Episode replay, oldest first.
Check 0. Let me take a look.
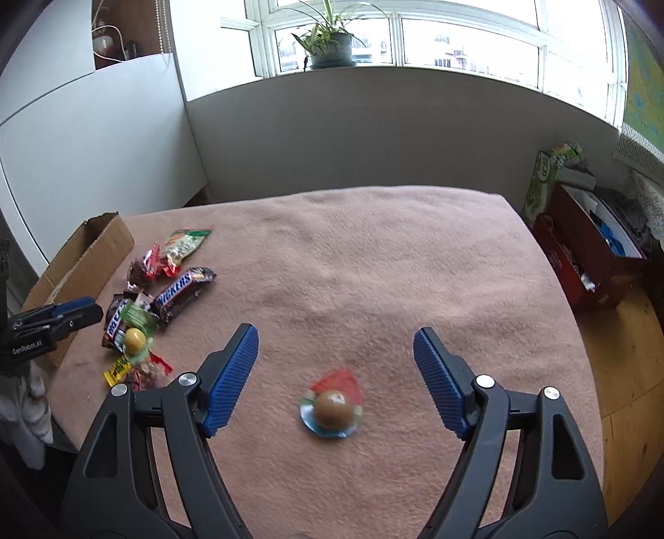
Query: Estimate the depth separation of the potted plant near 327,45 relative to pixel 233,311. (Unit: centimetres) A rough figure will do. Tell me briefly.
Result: Around 29 centimetres deeper.
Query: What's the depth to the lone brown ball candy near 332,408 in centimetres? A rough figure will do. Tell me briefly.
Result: I'd estimate 14 centimetres.
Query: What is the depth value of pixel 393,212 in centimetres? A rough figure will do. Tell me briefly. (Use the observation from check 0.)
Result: Estimated at 30 centimetres.
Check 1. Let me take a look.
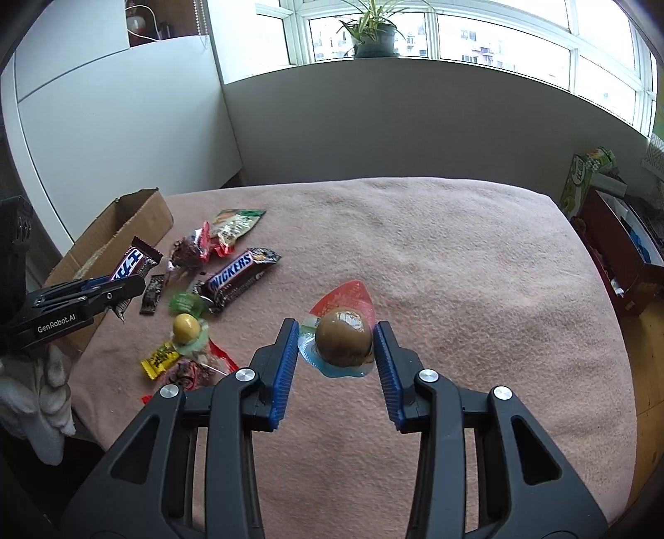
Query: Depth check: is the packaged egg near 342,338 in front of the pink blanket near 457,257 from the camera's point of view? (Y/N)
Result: Y
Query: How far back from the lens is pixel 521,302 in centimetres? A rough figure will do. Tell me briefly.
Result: 17 centimetres from the camera.
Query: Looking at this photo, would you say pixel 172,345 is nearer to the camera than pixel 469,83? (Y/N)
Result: Y
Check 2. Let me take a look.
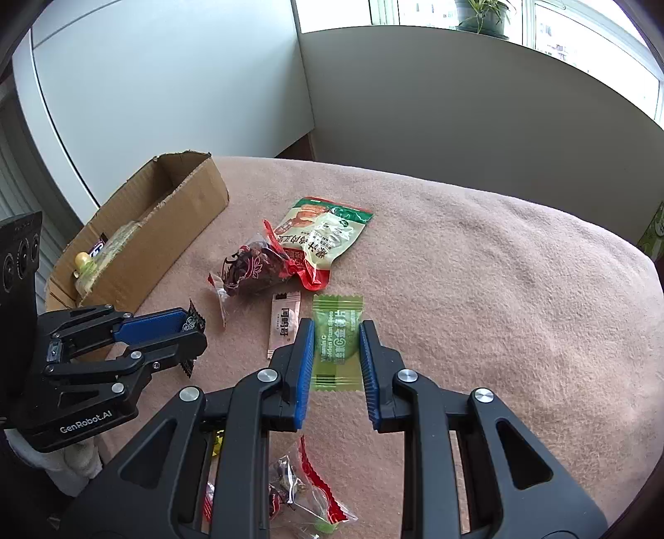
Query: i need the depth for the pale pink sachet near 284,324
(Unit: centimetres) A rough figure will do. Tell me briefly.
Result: 17 centimetres.
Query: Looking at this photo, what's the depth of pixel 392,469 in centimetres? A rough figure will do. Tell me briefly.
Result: It's 11 centimetres away.
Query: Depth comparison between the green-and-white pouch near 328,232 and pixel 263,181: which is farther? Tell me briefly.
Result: Pixel 263,181 is further away.
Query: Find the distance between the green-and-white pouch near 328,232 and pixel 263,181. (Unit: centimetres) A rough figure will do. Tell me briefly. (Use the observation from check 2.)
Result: They're about 14 centimetres apart.
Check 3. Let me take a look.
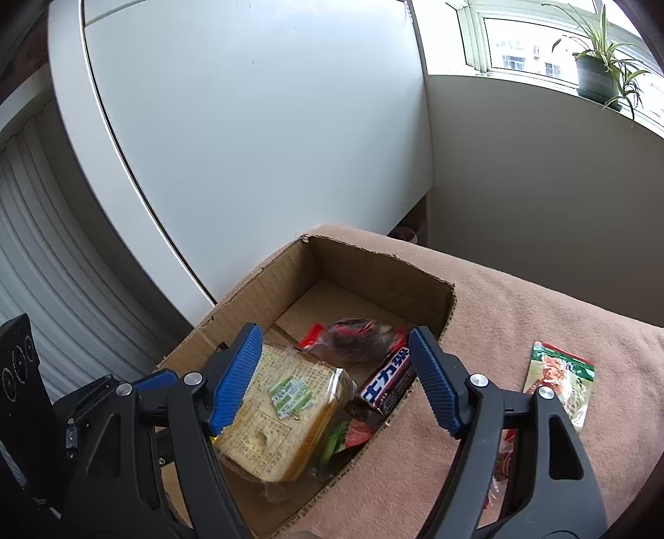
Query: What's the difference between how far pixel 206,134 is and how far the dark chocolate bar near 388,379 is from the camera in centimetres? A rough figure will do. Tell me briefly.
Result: About 6 centimetres.
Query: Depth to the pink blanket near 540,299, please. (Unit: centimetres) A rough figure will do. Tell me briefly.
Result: Depth: 20 centimetres.
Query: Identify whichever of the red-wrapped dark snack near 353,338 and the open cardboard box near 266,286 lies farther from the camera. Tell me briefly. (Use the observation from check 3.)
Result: I'd go with the open cardboard box.
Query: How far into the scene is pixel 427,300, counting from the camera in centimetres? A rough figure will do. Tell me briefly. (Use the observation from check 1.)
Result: About 19 centimetres.
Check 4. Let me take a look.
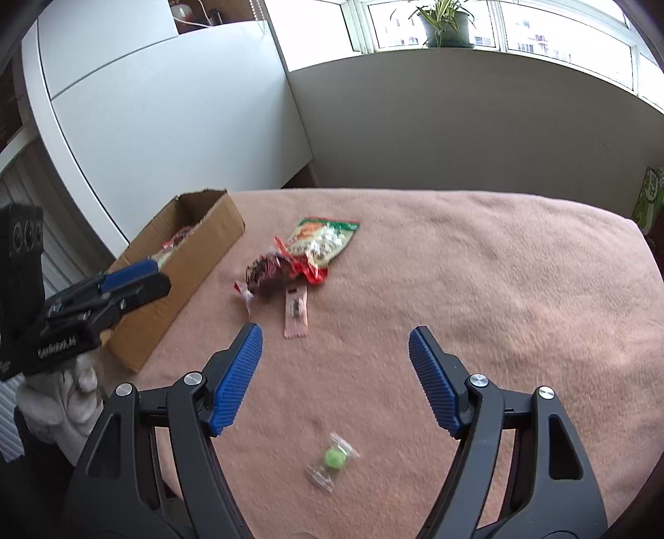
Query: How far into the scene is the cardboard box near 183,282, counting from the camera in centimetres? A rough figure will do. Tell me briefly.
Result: 27 centimetres, roughly.
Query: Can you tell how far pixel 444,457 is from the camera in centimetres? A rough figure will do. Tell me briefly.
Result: The camera is 12 centimetres from pixel 444,457.
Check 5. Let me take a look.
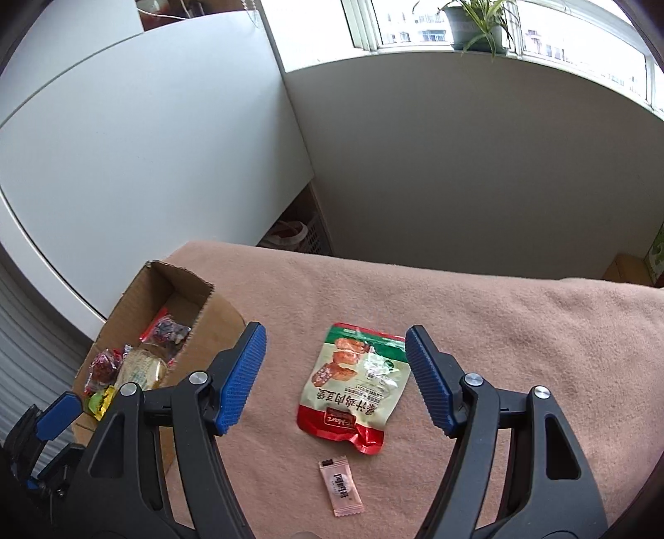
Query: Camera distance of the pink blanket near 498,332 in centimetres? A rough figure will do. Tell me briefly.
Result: Estimated at 18 centimetres.
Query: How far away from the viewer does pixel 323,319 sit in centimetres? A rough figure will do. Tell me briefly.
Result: Roughly 23 centimetres from the viewpoint.
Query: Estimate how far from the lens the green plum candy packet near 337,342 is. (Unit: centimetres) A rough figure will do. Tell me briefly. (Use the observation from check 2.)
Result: 12 centimetres or so.
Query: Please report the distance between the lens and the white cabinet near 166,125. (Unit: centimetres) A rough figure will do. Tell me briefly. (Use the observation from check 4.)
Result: It's roughly 38 centimetres from the lens.
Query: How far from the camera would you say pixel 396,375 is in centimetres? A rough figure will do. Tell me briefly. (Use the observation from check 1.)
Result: Estimated at 8 centimetres.
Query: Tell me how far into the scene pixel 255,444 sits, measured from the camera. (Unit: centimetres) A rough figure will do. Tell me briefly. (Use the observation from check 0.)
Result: I'd estimate 14 centimetres.
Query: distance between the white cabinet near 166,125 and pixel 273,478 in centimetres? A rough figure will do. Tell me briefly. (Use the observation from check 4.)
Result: About 58 centimetres apart.
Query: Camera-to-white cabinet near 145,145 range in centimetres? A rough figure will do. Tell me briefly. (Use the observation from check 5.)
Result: Estimated at 29 centimetres.
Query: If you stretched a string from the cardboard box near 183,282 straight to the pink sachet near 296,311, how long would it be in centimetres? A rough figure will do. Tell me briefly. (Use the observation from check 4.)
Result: I'd say 15 centimetres.
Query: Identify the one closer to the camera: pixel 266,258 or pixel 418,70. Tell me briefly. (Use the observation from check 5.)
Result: That's pixel 266,258.
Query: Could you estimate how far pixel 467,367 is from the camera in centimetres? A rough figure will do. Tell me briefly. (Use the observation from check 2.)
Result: It's roughly 14 centimetres from the lens.
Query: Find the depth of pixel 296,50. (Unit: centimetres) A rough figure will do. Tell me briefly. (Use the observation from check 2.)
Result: Maybe 52 centimetres.
